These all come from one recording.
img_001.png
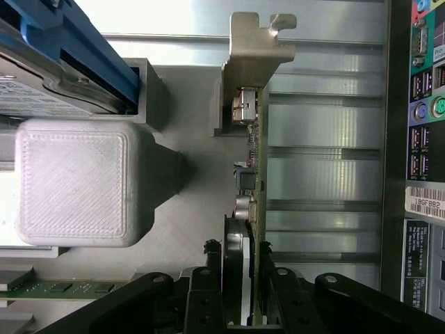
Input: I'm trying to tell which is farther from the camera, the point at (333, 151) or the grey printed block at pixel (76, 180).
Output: The point at (333, 151).
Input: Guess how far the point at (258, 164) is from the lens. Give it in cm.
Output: Approximately 12.1cm.
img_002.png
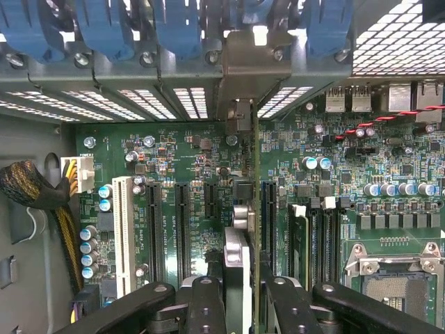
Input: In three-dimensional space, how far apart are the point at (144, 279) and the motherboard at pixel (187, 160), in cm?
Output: Approximately 9.1cm.
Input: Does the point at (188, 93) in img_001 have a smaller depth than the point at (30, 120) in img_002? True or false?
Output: False.
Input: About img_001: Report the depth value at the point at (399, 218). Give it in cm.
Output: Approximately 18.9cm.
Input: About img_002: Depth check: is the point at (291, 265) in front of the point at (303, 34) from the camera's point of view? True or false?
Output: False.
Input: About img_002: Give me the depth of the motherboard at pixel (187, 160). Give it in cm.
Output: Approximately 19.5cm.
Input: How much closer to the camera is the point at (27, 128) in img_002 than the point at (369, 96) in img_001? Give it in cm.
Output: 4.8cm.
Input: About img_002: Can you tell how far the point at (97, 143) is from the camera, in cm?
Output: Approximately 19.3cm.
